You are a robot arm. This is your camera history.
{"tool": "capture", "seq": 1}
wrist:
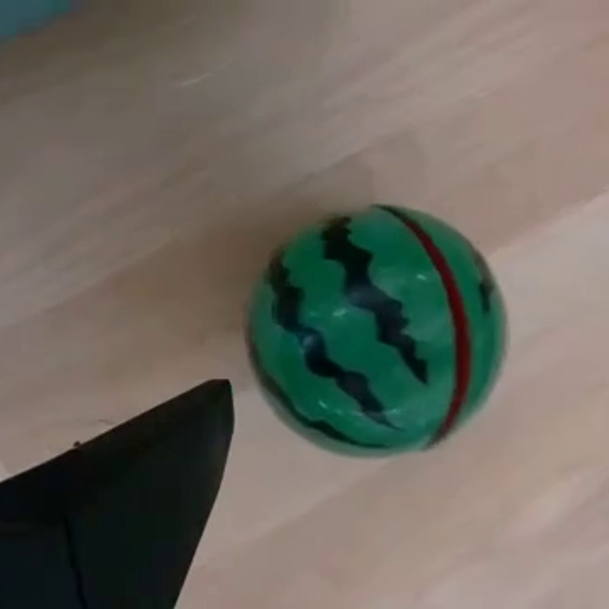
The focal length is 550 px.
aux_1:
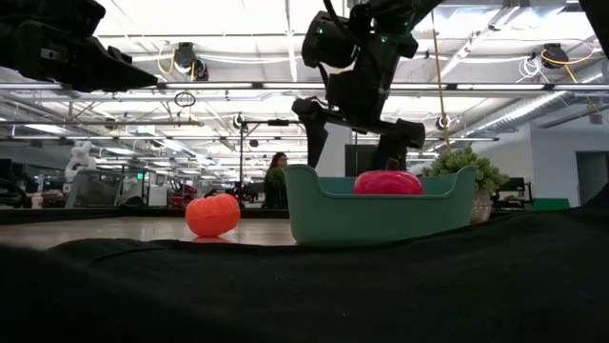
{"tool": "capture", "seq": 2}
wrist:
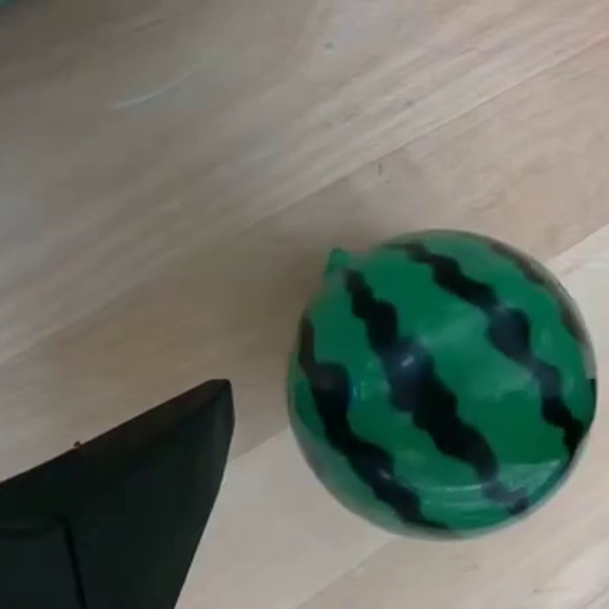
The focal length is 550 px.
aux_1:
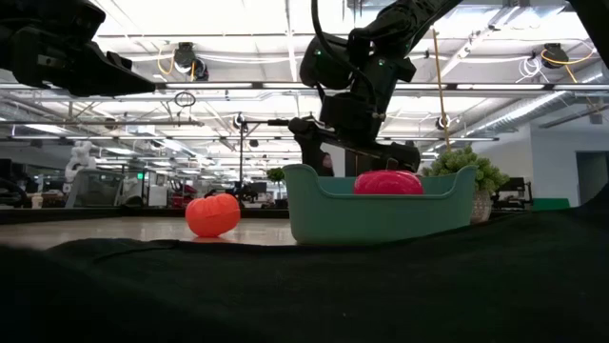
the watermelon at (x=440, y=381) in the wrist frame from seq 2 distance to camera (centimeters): 8.7
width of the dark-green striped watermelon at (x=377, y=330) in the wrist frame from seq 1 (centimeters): 5.4
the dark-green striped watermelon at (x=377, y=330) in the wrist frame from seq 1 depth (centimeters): 10.7
